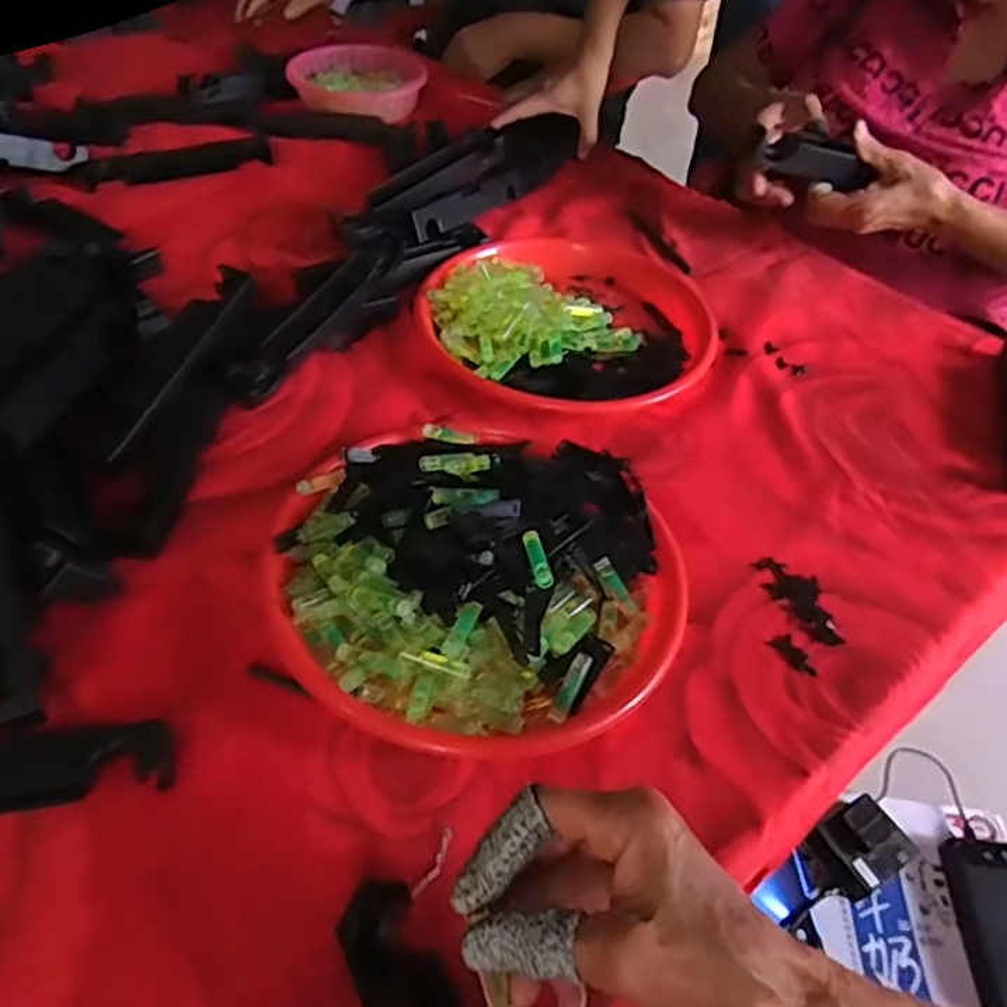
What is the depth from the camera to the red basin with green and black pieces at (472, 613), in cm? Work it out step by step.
Edge pixels: (268, 594), (688, 594)
True size across the line of sight ≈ 25.6 cm
Apparent size = 688 - 268 = 420 px
Focal length ≈ 790 px
Depth = focal length × true size / apparent size = 790 × 25.6 / 420 = 48.2 cm
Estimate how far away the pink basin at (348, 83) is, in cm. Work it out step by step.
Edge pixels: (286, 64), (421, 90)
True size across the line of sight ≈ 18.0 cm
Apparent size = √((421 - 286)² + (90 - 64)²) = 137 px
Depth = focal length × true size / apparent size = 790 × 18.0 / 137 = 103.8 cm
